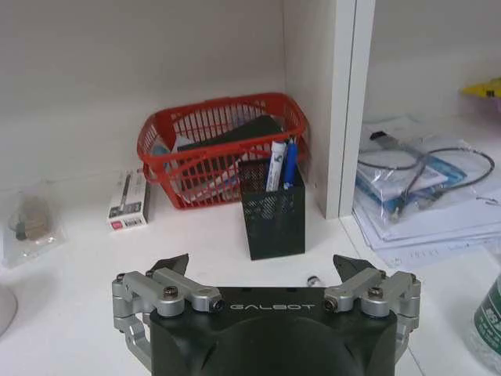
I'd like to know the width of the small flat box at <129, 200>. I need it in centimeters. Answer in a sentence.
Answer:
The width of the small flat box at <129, 200> is 6.3 centimeters.
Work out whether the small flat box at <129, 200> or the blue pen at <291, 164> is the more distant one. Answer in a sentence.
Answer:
Depth comparison of the small flat box at <129, 200> and the blue pen at <291, 164>: the farther is the small flat box.
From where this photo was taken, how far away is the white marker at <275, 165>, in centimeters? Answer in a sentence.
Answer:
Along the camera's viewing axis, the white marker at <275, 165> is 37.0 centimeters out.
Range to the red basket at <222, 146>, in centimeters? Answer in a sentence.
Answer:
The distance from the camera to the red basket at <222, 146> is 40.9 centimeters.
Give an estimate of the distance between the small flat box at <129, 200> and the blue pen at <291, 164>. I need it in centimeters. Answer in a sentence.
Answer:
The vector from the small flat box at <129, 200> to the blue pen at <291, 164> has a length of 27.7 centimeters.
